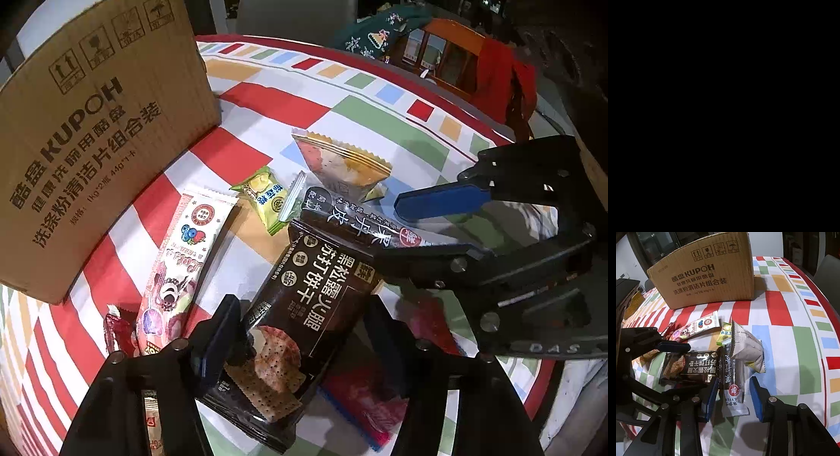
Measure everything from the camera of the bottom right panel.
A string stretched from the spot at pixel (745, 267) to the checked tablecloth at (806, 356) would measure 17.1 cm.
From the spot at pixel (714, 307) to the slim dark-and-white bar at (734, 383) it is 17.2 cm.
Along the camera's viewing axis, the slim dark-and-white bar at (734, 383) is 11.7 cm out.
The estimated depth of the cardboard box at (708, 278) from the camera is 17.6 cm.
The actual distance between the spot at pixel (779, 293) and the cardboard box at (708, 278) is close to 16.1 cm.
